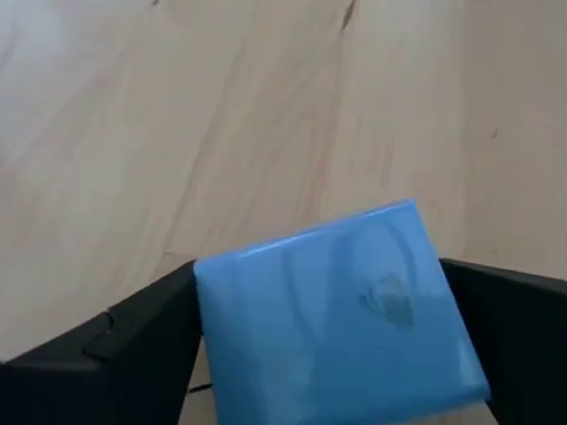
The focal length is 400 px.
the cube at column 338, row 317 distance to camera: 9 cm
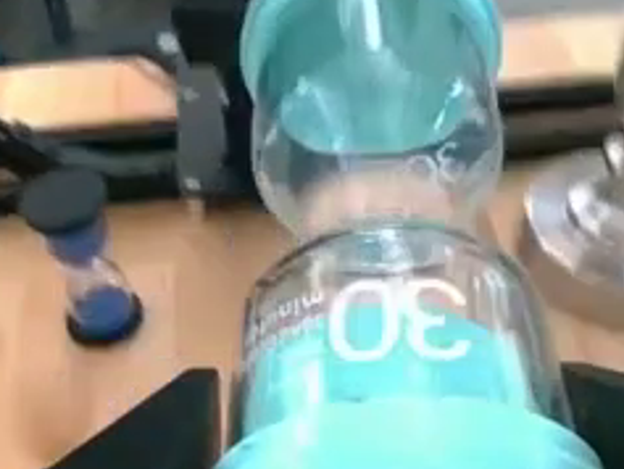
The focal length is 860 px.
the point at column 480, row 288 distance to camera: 9 cm
